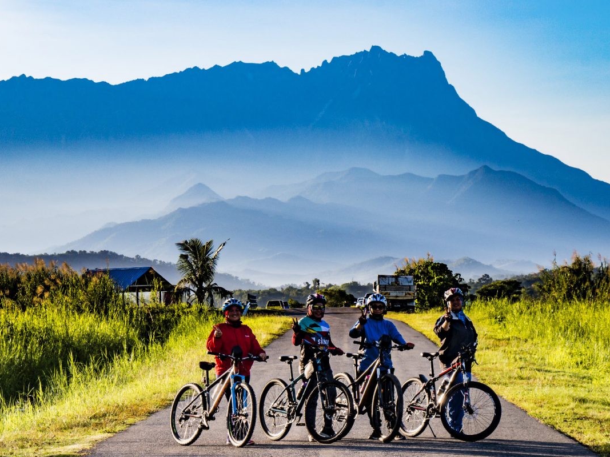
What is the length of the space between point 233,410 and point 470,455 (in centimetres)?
307

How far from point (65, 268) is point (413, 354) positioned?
1530 centimetres

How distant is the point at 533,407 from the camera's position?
42.3ft

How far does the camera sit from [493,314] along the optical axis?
30.8 metres

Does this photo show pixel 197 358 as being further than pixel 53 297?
No

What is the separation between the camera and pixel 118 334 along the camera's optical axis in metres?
23.7

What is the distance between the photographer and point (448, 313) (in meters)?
10.6

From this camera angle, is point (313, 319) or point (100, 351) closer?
point (313, 319)

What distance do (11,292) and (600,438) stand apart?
1015 inches

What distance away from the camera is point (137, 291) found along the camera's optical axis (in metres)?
34.0

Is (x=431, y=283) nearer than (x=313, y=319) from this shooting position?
No

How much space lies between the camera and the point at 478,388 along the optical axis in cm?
979

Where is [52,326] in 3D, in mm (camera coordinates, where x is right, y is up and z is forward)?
(-7535, -2932, 21561)

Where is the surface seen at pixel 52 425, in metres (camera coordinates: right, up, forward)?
(-3.92, -3.07, 11.22)

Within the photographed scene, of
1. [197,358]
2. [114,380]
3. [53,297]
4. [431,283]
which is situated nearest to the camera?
[114,380]

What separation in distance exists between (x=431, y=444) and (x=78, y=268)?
30.5 m

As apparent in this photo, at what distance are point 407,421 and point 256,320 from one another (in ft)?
97.1

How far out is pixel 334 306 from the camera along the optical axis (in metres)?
77.0

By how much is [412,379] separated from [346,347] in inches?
551

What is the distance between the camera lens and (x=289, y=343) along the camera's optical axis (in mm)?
26432

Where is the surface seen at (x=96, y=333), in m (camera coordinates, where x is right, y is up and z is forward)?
(-6.55, -3.32, 22.73)

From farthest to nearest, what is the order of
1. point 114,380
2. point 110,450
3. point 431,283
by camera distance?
point 431,283
point 114,380
point 110,450

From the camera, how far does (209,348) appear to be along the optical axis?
9.96m
